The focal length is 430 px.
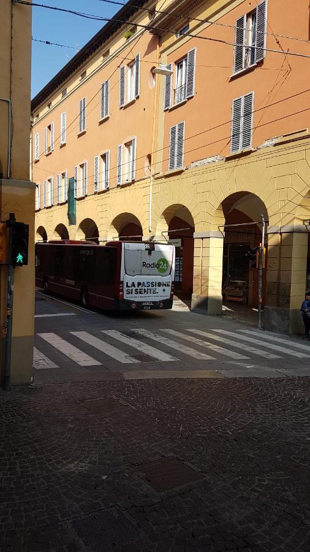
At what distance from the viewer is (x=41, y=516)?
13.3 feet

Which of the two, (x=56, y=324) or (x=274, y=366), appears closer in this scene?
(x=274, y=366)

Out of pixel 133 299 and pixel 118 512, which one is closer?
pixel 118 512

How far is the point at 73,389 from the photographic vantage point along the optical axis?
7969mm

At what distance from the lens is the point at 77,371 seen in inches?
364

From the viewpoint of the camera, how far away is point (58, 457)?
5230 millimetres

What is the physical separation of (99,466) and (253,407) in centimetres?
320

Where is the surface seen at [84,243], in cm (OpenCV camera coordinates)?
(-331, -152, 2022)

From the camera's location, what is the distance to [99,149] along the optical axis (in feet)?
88.6

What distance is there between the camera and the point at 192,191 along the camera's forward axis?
19.0 metres

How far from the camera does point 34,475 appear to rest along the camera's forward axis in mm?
4805

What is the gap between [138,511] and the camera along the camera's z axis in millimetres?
4117

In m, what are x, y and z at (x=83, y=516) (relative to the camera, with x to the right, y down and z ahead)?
(-0.68, 2.27, 4.04)

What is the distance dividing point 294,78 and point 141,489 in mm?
13734

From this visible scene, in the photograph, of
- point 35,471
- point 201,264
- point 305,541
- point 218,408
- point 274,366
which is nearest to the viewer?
point 305,541

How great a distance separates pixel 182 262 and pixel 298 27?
1449 cm

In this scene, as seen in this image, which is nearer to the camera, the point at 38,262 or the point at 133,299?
the point at 133,299

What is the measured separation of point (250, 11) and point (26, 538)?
17.4 metres

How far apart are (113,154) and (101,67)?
19.1ft

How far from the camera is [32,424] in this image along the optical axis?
6.25 meters

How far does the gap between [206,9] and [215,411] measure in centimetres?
1722

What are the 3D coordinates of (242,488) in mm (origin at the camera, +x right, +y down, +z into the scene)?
(937, 2278, 4598)

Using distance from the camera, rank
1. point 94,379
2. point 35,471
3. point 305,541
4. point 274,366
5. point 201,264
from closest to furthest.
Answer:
point 305,541 → point 35,471 → point 94,379 → point 274,366 → point 201,264
